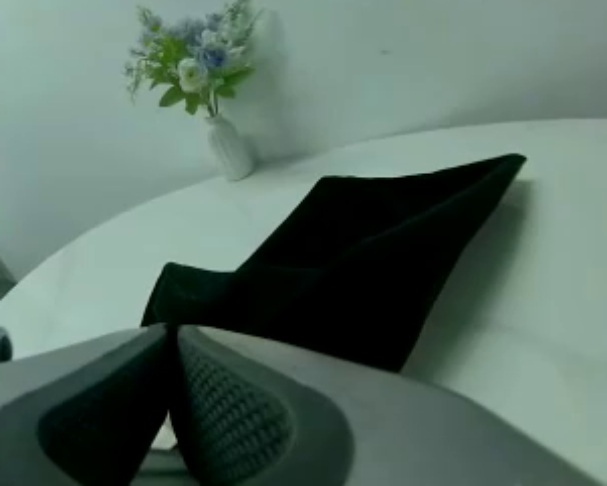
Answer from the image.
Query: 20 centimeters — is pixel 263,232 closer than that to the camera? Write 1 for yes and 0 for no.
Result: 0
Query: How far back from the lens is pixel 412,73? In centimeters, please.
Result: 43.0 centimeters
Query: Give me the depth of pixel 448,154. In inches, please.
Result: 16.0 inches
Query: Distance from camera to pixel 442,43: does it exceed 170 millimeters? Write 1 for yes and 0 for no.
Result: 1
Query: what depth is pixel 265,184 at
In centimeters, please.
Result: 50.8 centimeters
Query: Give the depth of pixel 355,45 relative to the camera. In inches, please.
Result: 16.5 inches
